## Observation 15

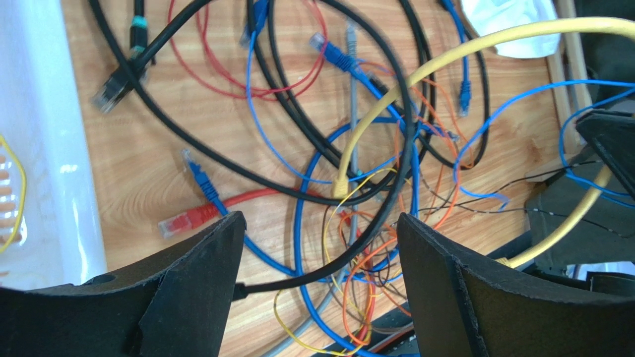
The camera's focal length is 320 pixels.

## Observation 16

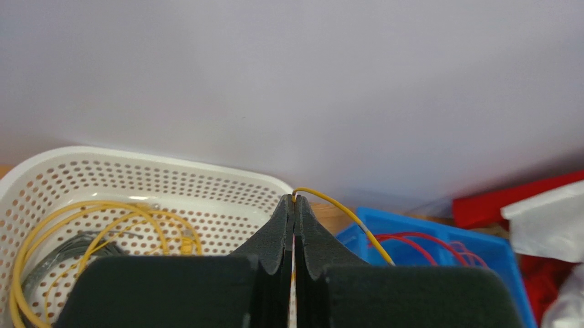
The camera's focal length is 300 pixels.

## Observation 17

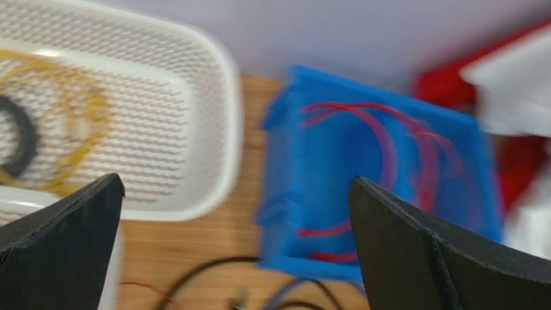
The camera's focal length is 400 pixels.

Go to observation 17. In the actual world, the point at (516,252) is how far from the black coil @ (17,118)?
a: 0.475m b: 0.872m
a
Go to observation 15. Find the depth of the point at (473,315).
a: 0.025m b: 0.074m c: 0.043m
b
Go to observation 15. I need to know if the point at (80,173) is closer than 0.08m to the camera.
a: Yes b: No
b
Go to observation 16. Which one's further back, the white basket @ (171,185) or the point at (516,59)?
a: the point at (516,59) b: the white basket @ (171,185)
b
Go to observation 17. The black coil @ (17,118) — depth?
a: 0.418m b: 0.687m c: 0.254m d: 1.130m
a
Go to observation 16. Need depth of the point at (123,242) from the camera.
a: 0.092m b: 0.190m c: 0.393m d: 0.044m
c
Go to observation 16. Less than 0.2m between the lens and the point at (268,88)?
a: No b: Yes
a
